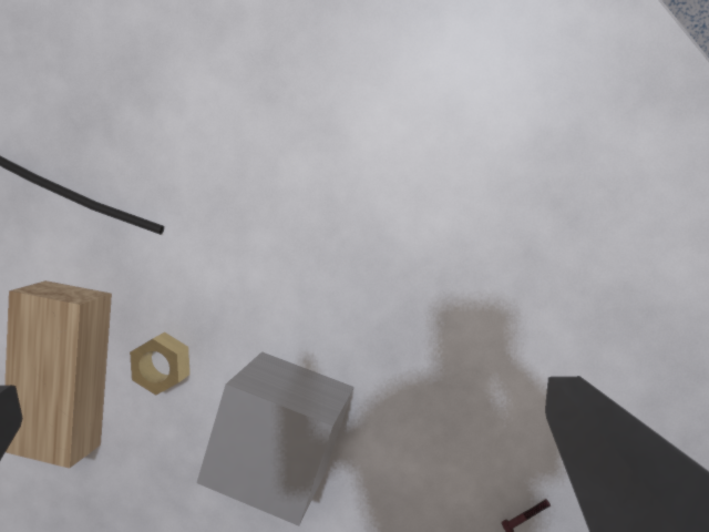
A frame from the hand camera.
depth excess of the point at <197, 269> over the block @ <274, 436> ... 6.0 cm
depth at the nut @ <146, 367> ... 42.0 cm
distance camera to the bolt @ <524, 515> ... 39.2 cm
front-most of the point at <228, 501>, the point at <532, 274> ... The point at <532, 274>
the point at <78, 146> observed depth ... 41.4 cm
the point at <500, 358> z-depth ... 38.6 cm
the point at <440, 356> to the point at <78, 146> straight line ... 26.1 cm
distance between the point at <532, 274> and the block @ <274, 436> ... 16.9 cm
